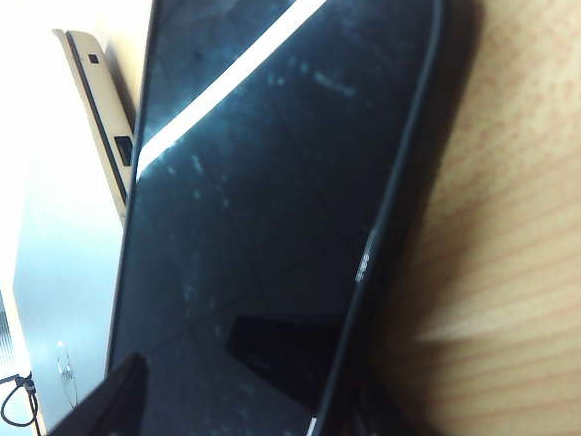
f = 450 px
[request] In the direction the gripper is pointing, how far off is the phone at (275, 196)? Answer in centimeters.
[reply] 1.0cm
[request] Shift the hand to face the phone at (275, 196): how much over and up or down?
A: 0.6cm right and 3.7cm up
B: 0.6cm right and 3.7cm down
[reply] A
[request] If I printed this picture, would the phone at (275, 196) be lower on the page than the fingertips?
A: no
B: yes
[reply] A
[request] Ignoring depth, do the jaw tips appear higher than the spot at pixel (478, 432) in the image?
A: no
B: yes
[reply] B
